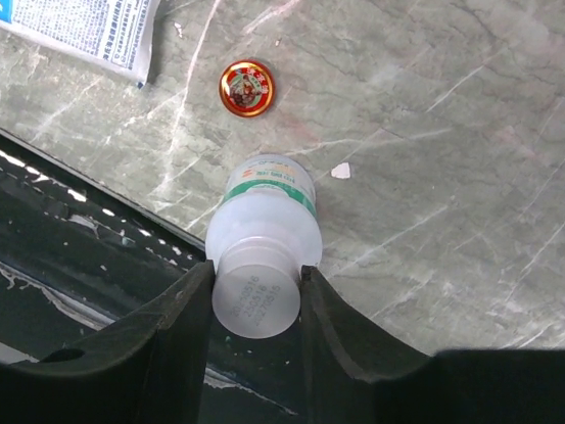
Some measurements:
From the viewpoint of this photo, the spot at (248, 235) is 6.0 inches away.
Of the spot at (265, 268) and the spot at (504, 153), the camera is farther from the spot at (504, 153).
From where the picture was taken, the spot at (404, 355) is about 2.9 inches away.
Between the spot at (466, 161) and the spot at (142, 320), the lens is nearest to the spot at (142, 320).
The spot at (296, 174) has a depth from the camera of 8.1 inches.
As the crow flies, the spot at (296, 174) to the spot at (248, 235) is 2.5 inches.
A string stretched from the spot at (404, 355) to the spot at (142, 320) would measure 2.1 inches.
